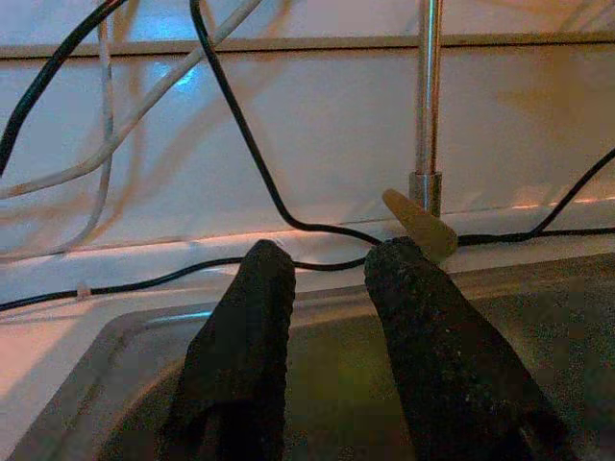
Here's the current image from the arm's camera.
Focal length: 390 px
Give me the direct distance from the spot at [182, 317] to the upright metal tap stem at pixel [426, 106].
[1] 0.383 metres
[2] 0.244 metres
2
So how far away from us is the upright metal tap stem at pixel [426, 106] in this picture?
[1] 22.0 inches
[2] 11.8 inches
2
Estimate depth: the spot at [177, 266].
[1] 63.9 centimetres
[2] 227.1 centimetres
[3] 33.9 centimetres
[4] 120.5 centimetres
3
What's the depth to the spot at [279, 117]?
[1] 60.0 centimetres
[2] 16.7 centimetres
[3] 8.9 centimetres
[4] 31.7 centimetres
4
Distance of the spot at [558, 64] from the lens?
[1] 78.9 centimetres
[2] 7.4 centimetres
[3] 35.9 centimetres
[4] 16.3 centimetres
3
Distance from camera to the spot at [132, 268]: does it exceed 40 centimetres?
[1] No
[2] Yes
1
